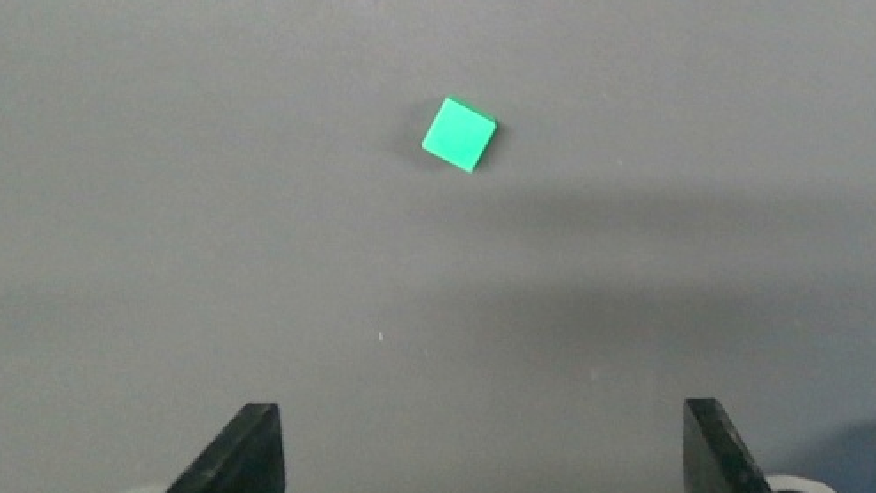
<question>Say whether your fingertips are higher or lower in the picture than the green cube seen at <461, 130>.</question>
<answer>lower</answer>
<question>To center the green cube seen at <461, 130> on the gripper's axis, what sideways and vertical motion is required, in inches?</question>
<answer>left: 1.3 inches, up: 2.9 inches</answer>
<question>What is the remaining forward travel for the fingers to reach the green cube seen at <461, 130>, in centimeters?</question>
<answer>approximately 28.0 centimeters</answer>
